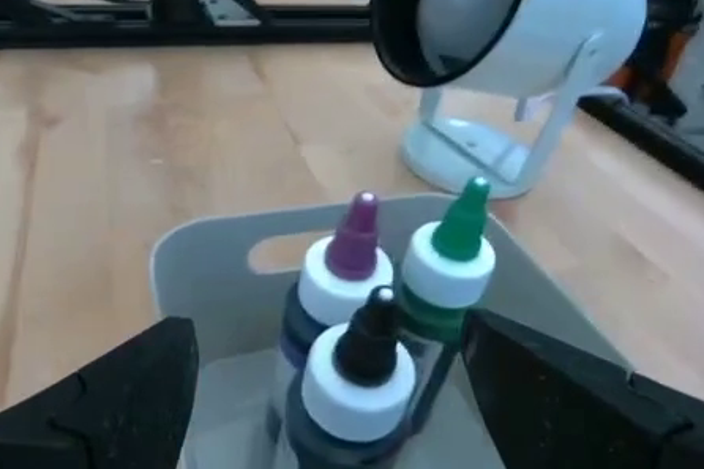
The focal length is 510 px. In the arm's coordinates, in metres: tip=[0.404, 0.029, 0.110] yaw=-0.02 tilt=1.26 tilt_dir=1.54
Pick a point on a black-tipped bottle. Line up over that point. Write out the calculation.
Black-tipped bottle: at (346, 430)
Spot straight below the gripper: (323, 390)
Gap right in the image ~ 0.006 m
Gap up in the image ~ -0.005 m
Image right, in the arm's axes = (cos(yaw), sin(yaw)) = (cos(-0.02), sin(-0.02)) = (1.000, -0.020)
Image up, in the arm's axes = (-sin(yaw), cos(yaw)) = (0.020, 1.000)
Move = gap right * image right + gap up * image up = 0.006 * (1.000, -0.020) + (-0.005) * (0.020, 1.000) = (0.006, -0.005) m
New position = tip + move = (0.404, 0.029) + (0.006, -0.005) = (0.410, 0.024) m
Distance to move = sqrt(0.006**2 + (-0.005)**2) = 0.008 m
Lined up to begin with (within 0.02 m)? 0.008 < 0.02, so yes
